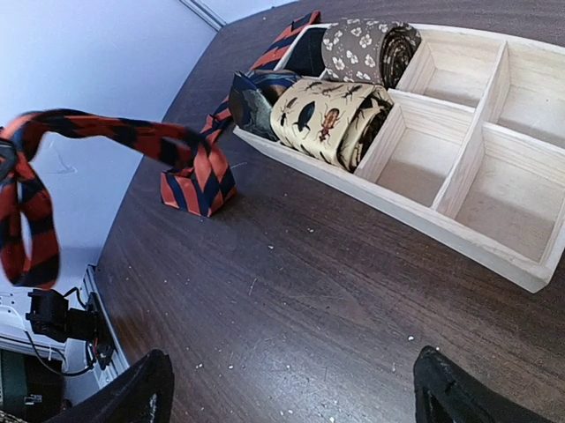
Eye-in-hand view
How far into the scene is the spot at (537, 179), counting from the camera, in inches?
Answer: 6.4 inches
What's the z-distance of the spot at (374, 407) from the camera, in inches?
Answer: 7.1 inches
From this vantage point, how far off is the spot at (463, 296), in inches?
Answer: 6.9 inches
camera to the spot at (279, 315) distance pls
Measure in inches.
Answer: 10.3 inches
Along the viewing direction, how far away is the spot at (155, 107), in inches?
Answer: 25.5 inches
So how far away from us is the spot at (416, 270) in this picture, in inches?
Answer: 8.0 inches
